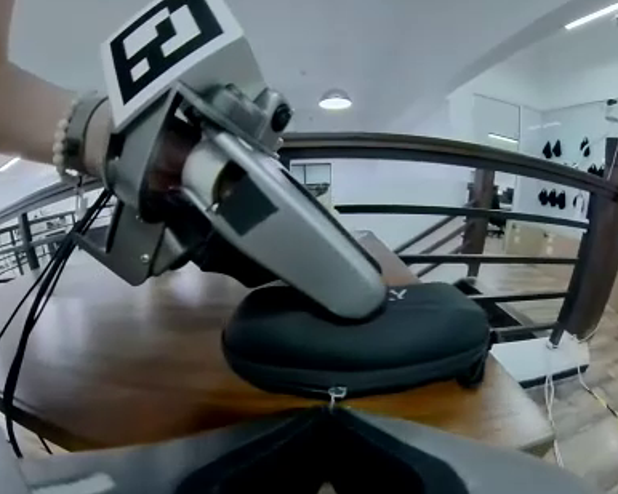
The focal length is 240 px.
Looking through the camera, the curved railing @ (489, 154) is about 27.7 in away.
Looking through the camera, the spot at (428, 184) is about 100.4 in away.
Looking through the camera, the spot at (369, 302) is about 3.9 in away.
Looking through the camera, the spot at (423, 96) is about 121.4 in away.
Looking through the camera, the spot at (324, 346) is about 4.1 in away.
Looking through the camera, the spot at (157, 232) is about 4.8 in away.
